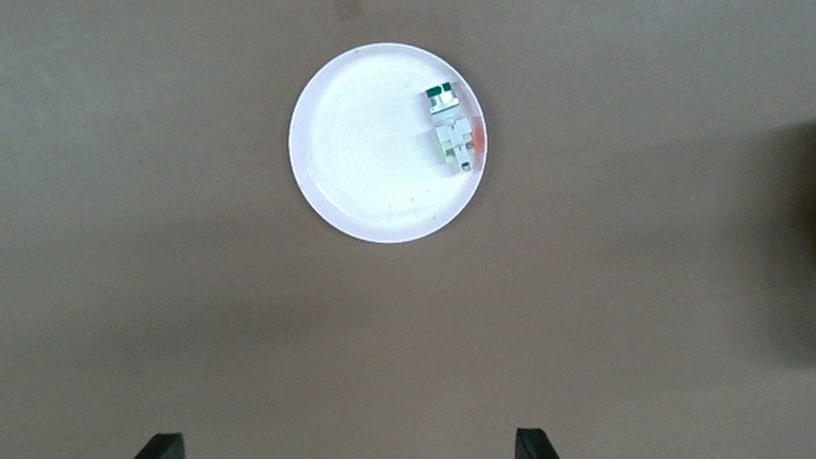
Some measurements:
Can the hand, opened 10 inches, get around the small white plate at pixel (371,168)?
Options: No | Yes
Yes
